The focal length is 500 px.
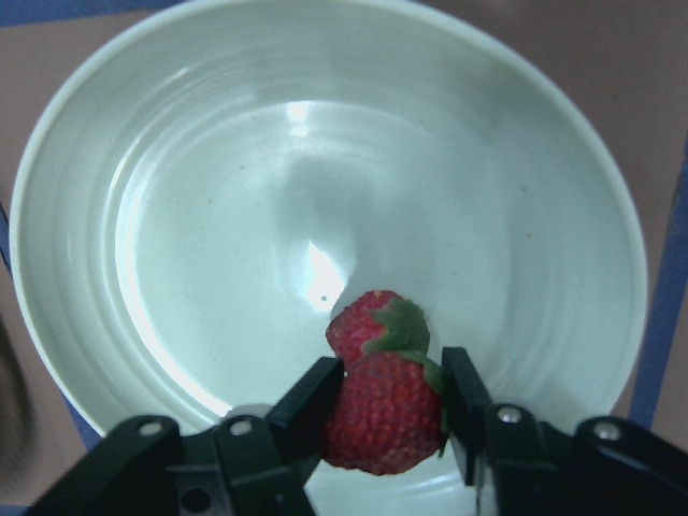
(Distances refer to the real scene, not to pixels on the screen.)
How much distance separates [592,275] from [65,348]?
0.593 ft

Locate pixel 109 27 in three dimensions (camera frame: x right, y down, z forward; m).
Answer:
(-0.072, -0.067, 0.148)

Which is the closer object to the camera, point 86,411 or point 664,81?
point 664,81

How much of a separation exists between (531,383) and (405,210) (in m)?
0.077

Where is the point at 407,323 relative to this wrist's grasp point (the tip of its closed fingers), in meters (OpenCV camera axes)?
(0.006, -0.017, 0.002)

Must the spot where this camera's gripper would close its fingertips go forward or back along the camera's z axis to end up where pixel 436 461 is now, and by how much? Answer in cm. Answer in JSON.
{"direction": "forward", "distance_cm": 4.0}

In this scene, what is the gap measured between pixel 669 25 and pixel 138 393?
0.700ft

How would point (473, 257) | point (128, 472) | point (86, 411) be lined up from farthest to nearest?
point (86, 411)
point (473, 257)
point (128, 472)

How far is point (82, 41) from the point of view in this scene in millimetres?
150

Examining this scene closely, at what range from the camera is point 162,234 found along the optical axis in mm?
171

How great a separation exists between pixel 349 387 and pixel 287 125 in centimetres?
7.8

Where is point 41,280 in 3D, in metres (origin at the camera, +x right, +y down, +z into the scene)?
(-0.105, 0.008, 0.169)

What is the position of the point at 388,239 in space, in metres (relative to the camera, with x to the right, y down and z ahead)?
(0.012, -0.006, 0.165)

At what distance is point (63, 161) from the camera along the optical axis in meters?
0.151

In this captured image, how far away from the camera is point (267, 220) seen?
0.545ft

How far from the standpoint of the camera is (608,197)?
0.134 metres

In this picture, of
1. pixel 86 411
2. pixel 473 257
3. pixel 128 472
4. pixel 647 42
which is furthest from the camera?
pixel 86 411

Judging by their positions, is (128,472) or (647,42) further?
(647,42)

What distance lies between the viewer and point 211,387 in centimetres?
20.1

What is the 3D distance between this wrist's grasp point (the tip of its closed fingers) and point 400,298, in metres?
0.027

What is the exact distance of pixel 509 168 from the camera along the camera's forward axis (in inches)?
5.67

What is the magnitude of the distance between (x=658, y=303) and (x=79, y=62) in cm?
20.4

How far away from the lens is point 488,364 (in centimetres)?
17.9

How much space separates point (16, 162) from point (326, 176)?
107 mm

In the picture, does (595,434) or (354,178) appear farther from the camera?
(354,178)

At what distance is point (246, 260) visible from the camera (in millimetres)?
174

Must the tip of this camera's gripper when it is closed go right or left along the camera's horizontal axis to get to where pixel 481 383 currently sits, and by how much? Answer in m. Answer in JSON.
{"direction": "right", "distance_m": 0.022}
